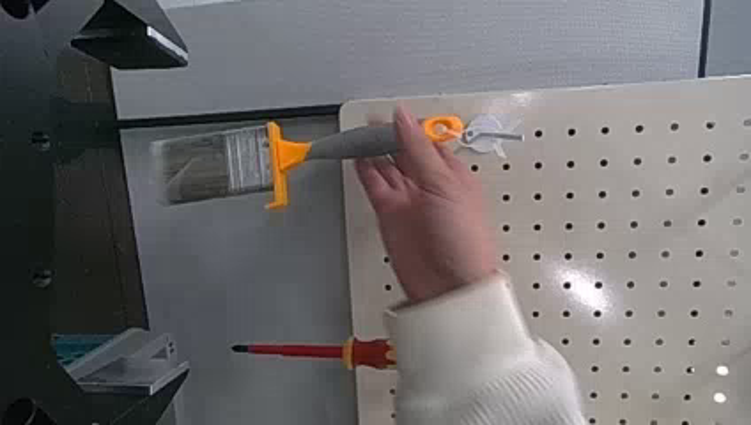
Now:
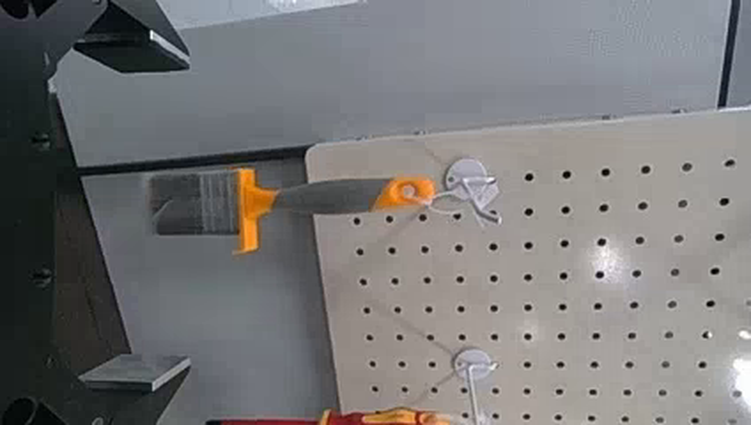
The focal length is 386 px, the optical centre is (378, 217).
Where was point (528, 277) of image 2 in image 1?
[537, 227]
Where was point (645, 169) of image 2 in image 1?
[639, 128]
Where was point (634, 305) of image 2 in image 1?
[633, 255]
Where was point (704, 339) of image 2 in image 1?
[694, 287]
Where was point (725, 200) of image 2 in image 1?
[708, 157]
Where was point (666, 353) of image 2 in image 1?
[662, 301]
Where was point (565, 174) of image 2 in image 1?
[570, 131]
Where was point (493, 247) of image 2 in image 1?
[506, 197]
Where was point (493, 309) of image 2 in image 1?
[505, 258]
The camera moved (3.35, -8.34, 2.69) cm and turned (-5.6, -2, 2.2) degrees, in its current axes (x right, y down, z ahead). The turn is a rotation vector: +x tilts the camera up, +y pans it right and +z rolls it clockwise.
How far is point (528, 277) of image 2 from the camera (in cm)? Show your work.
Same point in image 1: (537, 227)
Lens distortion: small
Corrected for the turn = (537, 227) rotated by (5.6, 2, -2.2) degrees = (553, 183)
Disparity in y = 183 - 277 = -94 px
Pixels from centre = 183 - 217 = -34 px
Depth = (focal length * move down - pixels from centre * move ahead) / disparity = (386 * (-8.34) - (-34) * 2.69) / (-94) = (-3219.24 - (-91.46)) / (-94) = -3127.78 / (-94) = 33.3 cm
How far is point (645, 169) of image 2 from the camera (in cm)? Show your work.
Same point in image 1: (639, 128)
Lens distortion: small
Corrected for the turn = (639, 128) rotated by (5.6, 2, -2.2) degrees = (663, 73)
Disparity in y = 73 - 169 = -96 px
Pixels from centre = 73 - 217 = -144 px
Depth = (focal length * move down - pixels from centre * move ahead) / disparity = (386 * (-8.34) - (-144) * 2.69) / (-96) = (-3219.24 - (-387.36)) / (-96) = -2831.88 / (-96) = 29.5 cm
